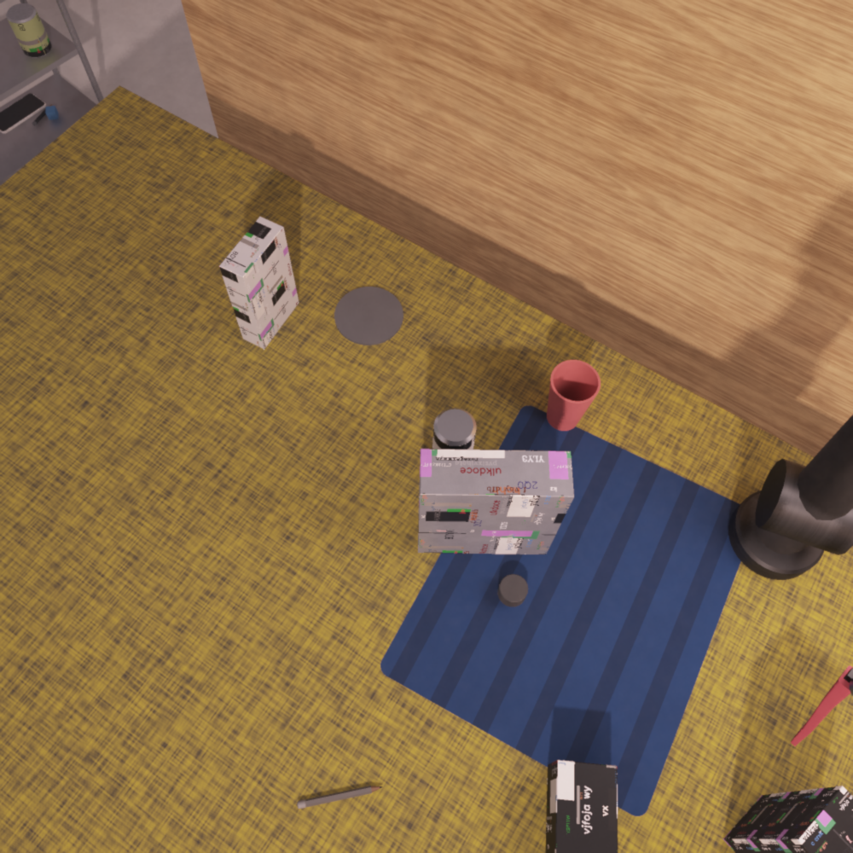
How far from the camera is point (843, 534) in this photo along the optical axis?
947mm

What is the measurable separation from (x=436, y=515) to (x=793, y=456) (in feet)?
1.798

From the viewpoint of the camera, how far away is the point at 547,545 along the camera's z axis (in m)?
1.045

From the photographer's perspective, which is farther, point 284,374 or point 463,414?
point 284,374

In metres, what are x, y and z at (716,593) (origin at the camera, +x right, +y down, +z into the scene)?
(0.377, 0.216, 1.060)

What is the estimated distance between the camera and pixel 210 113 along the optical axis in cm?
239.5

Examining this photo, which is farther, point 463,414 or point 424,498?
point 463,414

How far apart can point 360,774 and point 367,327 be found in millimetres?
620

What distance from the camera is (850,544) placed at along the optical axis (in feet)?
3.116

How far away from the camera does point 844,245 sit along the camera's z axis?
109.2 cm

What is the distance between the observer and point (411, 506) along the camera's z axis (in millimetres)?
1107

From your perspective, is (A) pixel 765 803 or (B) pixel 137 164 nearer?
(A) pixel 765 803

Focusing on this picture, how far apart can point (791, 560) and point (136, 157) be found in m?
1.190

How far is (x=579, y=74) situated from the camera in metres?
1.122

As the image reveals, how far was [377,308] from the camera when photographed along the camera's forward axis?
1.246 meters

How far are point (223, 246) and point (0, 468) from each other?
46.7 cm

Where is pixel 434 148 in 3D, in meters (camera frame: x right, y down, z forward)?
(0.014, -0.479, 1.410)
